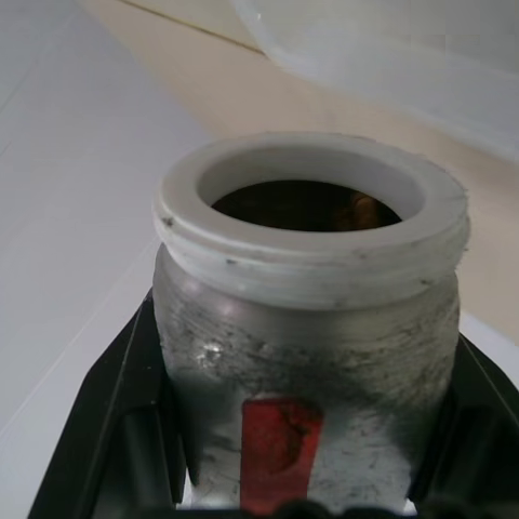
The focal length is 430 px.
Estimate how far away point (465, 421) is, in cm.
6.2
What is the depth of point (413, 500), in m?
0.07
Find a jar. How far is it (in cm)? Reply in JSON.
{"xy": [340, 321], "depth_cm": 5.2}
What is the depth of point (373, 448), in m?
0.06
